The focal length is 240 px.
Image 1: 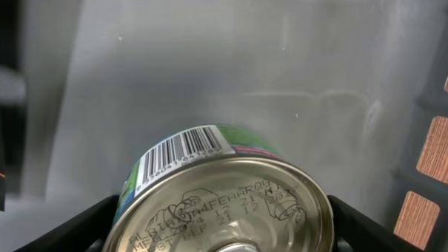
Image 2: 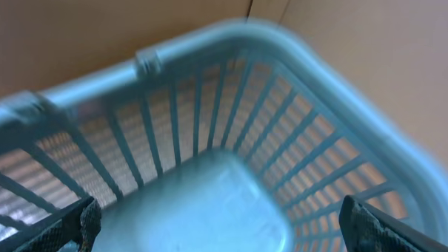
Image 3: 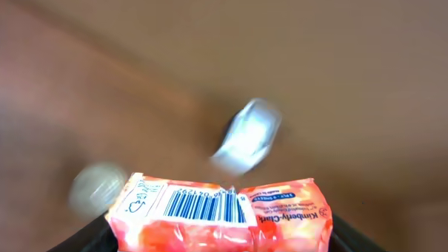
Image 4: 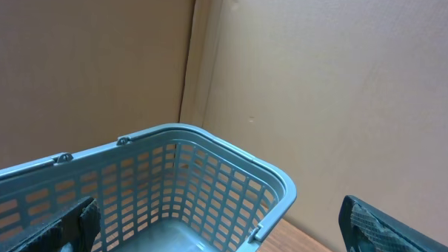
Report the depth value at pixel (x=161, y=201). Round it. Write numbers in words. fifty-six centimetres
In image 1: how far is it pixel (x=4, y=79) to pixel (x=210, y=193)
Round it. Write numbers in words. seven centimetres
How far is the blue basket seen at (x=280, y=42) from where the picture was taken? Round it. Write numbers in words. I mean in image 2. twenty-eight centimetres
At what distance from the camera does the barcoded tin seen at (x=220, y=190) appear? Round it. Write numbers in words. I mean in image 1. seven centimetres
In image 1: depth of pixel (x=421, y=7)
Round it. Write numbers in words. ten centimetres
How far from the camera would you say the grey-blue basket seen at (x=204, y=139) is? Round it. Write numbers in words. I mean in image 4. fifty-one centimetres
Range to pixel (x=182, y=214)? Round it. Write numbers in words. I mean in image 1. seven centimetres
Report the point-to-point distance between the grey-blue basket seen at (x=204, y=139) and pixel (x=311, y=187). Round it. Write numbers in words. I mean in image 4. thirty-six centimetres
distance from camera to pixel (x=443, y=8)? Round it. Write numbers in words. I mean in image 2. thirty-five centimetres
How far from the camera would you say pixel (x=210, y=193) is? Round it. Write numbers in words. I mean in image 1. seven centimetres
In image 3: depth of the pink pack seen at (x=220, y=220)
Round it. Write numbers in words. seven centimetres
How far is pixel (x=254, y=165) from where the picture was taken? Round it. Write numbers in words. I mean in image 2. forty-four centimetres
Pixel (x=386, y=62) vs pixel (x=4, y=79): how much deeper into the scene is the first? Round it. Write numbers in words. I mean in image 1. three centimetres
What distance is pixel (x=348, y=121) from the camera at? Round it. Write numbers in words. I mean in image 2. twenty-five centimetres
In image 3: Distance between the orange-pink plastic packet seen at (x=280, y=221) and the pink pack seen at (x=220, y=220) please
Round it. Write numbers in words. two centimetres
